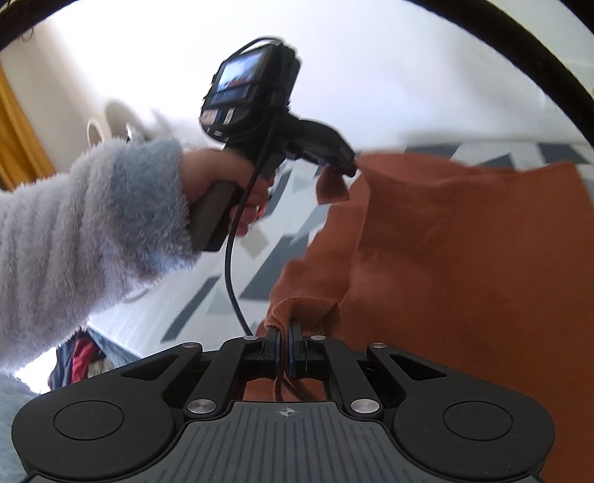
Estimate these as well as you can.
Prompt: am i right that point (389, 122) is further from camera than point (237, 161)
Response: yes

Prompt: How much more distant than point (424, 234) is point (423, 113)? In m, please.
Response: about 0.107 m

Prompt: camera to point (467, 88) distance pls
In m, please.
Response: about 0.330 m

